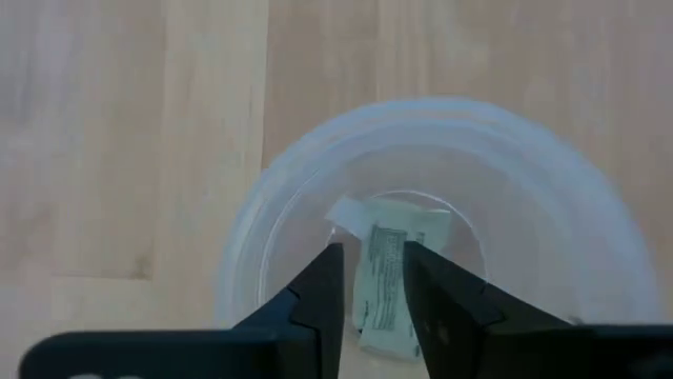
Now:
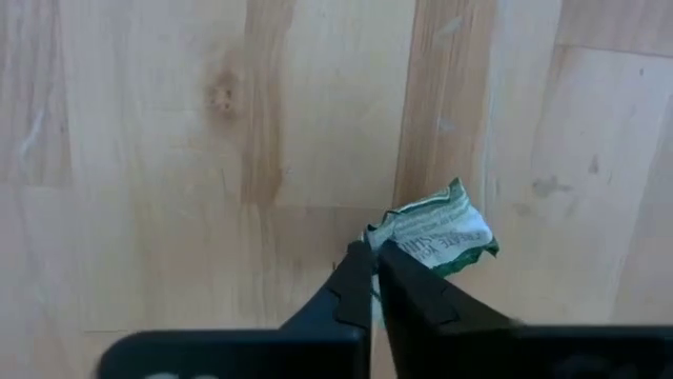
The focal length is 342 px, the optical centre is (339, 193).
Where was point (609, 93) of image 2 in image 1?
out of view
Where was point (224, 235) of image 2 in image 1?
out of view
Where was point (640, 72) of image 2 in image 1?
out of view
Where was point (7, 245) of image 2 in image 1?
out of view
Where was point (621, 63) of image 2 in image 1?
out of view
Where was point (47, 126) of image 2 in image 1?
out of view
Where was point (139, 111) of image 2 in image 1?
out of view
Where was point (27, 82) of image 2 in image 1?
out of view
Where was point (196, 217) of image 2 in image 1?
out of view
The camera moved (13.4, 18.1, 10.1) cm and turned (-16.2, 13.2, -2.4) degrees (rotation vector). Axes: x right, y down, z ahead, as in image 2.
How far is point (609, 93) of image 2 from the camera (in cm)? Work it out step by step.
Match in image 1: out of view, so can't triangulate
Depth by eye ≈ 10.9 cm
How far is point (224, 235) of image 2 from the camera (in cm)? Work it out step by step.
Match in image 1: out of view, so can't triangulate
Depth by eye ≈ 10.1 cm
